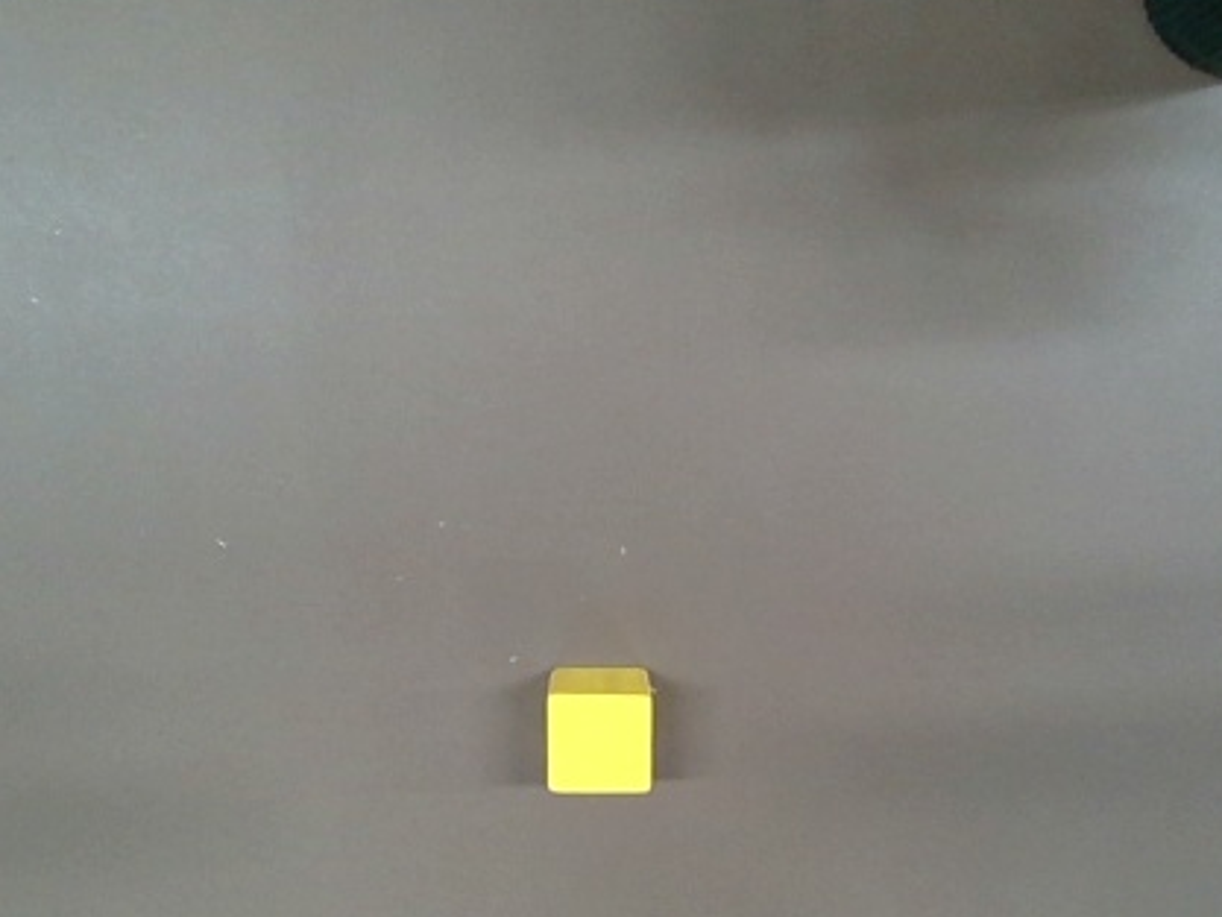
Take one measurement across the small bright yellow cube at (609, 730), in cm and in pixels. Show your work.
True size ≈ 4.8 cm
Edges: (549, 730), (652, 730)
Size in pixels = 652 − 549 = 103 px
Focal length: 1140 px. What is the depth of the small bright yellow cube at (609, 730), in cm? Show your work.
Depth = focal length × true size ÷ size in pixels = 1140 × 4.8 ÷ 103 = 53.1 cm
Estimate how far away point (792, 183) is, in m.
0.536
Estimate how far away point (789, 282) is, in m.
0.545
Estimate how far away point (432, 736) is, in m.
0.587
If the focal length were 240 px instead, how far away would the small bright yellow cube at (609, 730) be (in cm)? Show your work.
Depth = focal length × true size ÷ size in pixels = 240 × 4.8 ÷ 103 = 11.2 cm
